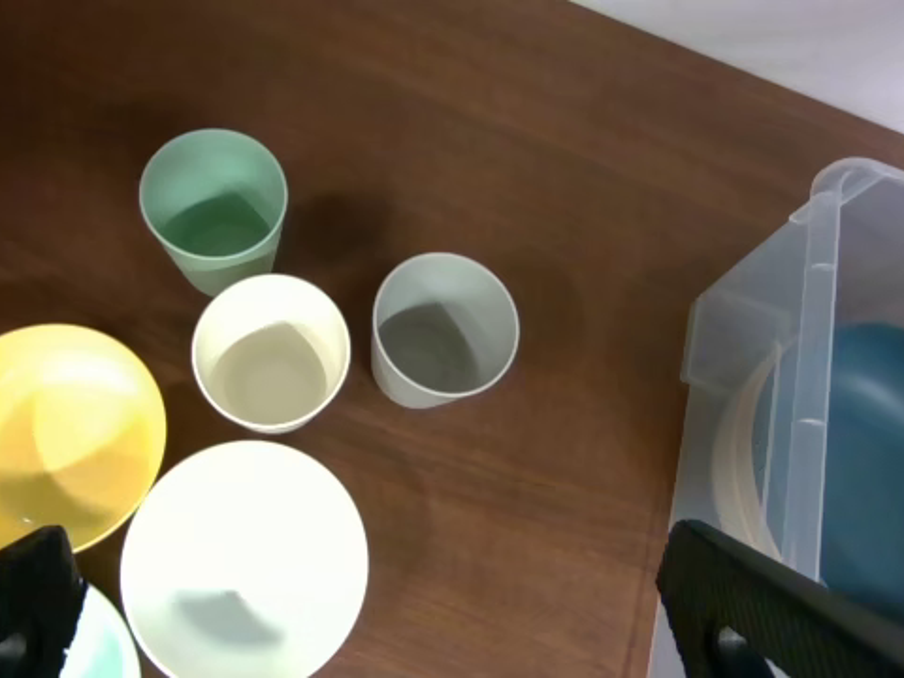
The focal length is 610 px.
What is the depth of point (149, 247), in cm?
39.7
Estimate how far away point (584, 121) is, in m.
0.48
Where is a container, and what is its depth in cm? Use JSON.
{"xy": [871, 255], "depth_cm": 35.3}
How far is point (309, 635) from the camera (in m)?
0.32
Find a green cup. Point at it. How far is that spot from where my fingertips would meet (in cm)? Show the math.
Where the fingertips would meet: at (370, 557), depth ≈ 9.5 cm
Green cup: at (213, 181), depth ≈ 36.4 cm
Forward = object depth − fingertip depth = 36.4 − 9.5 = 26.9 cm
Right of the fingertips ≈ -9.6 cm
Down from the fingertips ≈ -12.8 cm
Distance = √(forward² + right² + down²) = √(26.9² + (-9.6)² + (-12.8)²) = 31.3 cm
